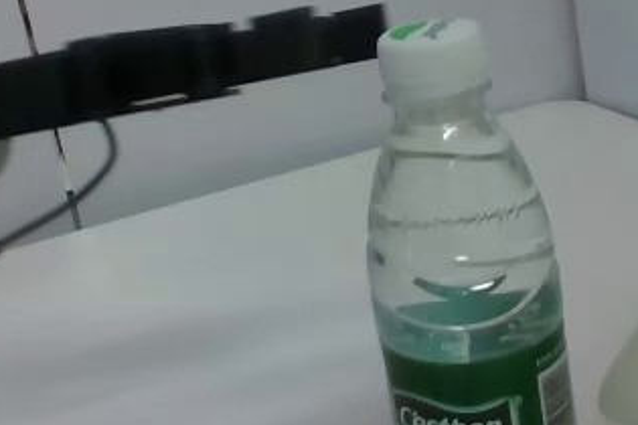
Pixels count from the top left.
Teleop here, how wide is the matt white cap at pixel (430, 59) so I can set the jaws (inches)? roughly 1.2 in
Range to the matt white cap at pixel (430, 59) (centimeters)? roughly 35.1 cm
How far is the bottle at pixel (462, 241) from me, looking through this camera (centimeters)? roughly 36.5 cm
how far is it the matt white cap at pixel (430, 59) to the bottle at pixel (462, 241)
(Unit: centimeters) roughly 5.6 cm
